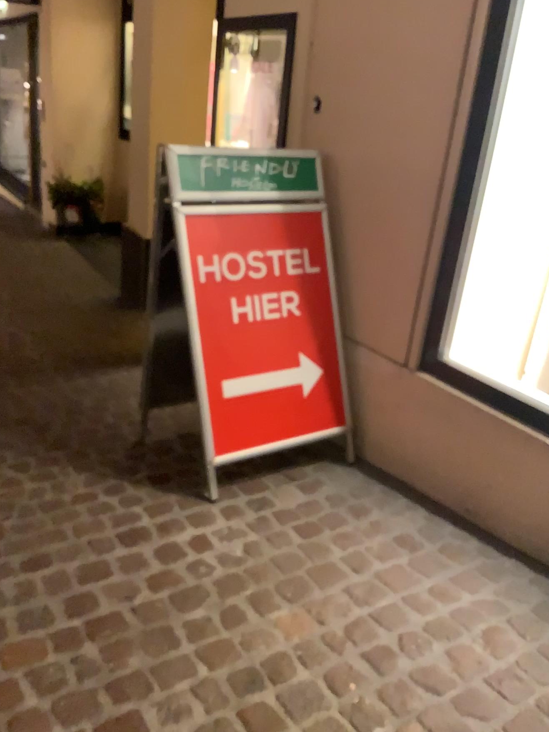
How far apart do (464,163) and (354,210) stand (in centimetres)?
49

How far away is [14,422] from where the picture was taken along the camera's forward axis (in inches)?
109

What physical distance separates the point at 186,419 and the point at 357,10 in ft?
5.56

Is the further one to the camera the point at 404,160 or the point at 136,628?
the point at 404,160

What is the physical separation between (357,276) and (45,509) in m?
1.36

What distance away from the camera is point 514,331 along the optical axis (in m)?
2.48

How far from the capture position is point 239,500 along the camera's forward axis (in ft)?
7.50

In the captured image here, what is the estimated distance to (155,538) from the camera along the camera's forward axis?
6.76 ft

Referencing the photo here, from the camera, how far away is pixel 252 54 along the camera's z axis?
10.2ft

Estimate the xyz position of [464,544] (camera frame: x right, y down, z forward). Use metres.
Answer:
(0.58, 0.54, 2.05)

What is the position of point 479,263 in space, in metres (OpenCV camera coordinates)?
(0.70, -0.35, 2.28)

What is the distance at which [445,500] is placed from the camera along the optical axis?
2285mm

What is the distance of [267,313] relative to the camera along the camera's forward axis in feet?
7.80

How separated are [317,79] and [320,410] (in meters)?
1.27

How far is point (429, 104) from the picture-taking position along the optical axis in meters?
2.12

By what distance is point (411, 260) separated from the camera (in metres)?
2.29

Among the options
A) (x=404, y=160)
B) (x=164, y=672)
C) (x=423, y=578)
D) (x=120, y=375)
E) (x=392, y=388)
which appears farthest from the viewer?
(x=120, y=375)

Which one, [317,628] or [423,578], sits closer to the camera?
[317,628]

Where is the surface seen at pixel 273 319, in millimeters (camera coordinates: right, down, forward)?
(-3, -167, 2392)

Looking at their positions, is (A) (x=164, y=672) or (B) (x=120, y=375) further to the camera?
(B) (x=120, y=375)

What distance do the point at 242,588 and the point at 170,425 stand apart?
107 centimetres

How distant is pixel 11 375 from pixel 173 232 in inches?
58.3

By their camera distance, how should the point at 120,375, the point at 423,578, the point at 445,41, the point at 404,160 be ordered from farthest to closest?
the point at 120,375 → the point at 404,160 → the point at 445,41 → the point at 423,578
